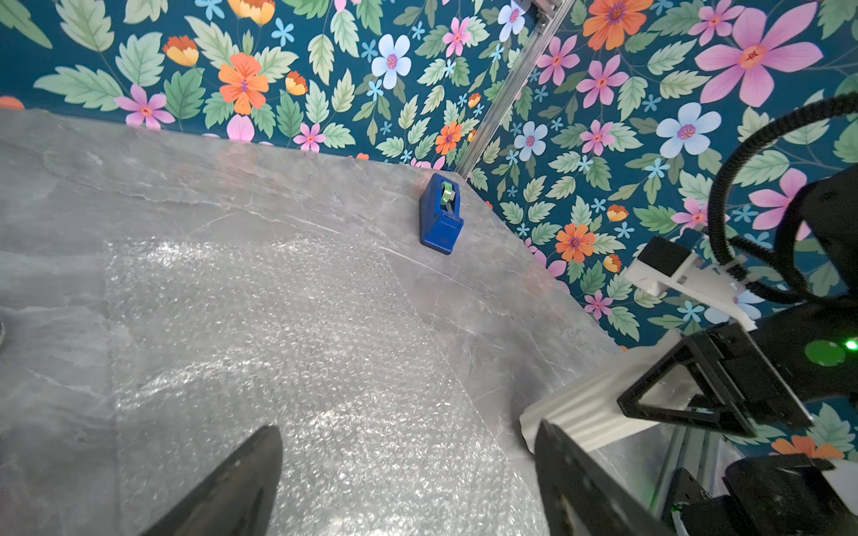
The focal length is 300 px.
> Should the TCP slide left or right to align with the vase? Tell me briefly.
Right, I think.
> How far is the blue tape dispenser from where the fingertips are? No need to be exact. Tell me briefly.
43 cm from the fingertips.
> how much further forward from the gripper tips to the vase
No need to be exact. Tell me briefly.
About 13 cm, forward only.
